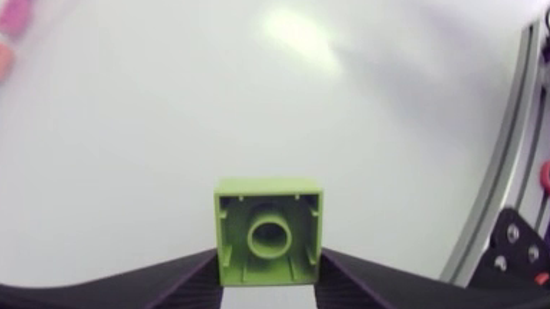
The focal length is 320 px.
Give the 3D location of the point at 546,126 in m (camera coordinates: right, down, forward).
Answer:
(0.279, -0.032, 0.247)

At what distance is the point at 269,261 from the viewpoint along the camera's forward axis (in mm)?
104

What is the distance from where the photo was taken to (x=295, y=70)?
258mm

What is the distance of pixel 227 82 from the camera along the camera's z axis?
0.815 ft

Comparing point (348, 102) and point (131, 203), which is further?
point (348, 102)

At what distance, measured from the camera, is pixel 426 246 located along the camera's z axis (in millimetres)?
246

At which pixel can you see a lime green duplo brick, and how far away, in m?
[269,231], 0.105 m

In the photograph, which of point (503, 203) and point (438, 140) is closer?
point (503, 203)

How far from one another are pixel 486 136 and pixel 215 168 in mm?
258

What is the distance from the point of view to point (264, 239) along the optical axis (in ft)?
0.339

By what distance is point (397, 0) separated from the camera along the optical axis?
288 millimetres

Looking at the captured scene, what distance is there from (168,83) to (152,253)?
13.1cm

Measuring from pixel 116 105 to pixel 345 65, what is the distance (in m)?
0.191

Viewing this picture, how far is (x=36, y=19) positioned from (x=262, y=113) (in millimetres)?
245

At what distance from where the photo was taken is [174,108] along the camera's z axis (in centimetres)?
23.9

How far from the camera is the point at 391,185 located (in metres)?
0.251

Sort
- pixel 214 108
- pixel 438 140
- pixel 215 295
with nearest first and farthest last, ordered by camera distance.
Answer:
pixel 215 295, pixel 214 108, pixel 438 140

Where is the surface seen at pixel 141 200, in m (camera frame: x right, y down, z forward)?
(-0.099, 0.034, 0.224)
